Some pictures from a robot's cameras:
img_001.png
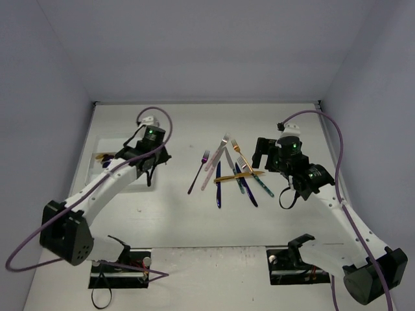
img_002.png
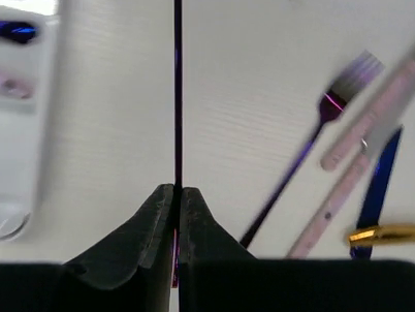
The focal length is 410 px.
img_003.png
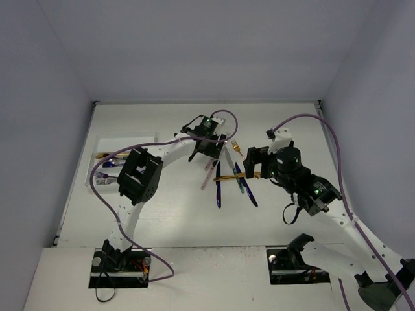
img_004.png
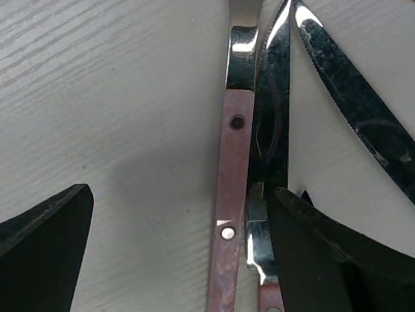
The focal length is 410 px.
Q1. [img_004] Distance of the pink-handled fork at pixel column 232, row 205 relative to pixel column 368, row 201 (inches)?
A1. ~2.3 inches

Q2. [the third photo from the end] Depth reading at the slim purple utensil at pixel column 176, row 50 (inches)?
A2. Looks like 11.2 inches.

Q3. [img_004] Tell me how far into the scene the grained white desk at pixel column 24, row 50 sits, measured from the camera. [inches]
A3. It's roughly 5.8 inches from the lens.

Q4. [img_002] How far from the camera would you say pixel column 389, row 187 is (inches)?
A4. 13.7 inches or so.

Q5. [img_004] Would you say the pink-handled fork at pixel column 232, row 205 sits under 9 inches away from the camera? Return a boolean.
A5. True

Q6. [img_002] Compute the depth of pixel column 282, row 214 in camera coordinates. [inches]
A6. Approximately 12.7 inches.

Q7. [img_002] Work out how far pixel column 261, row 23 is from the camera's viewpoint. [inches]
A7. Depth: 11.8 inches.

